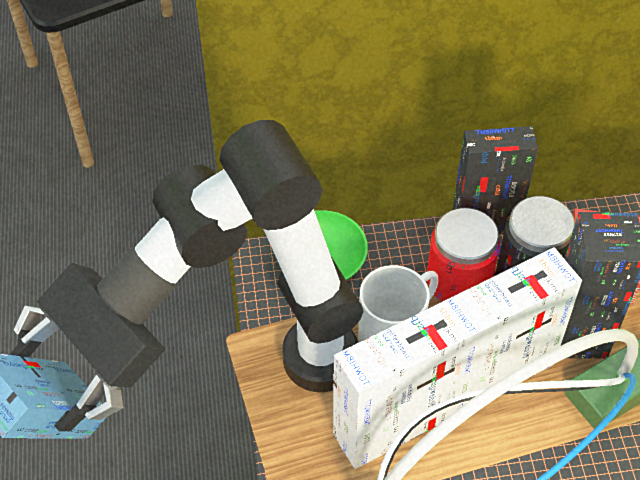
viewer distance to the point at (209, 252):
1.2 m
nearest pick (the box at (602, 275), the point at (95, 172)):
the box at (602, 275)
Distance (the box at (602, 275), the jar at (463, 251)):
0.2 m
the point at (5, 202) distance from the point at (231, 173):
1.6 m
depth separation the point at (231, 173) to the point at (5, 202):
1.5 m
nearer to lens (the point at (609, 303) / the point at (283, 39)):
the point at (609, 303)
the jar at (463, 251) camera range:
1.4 m
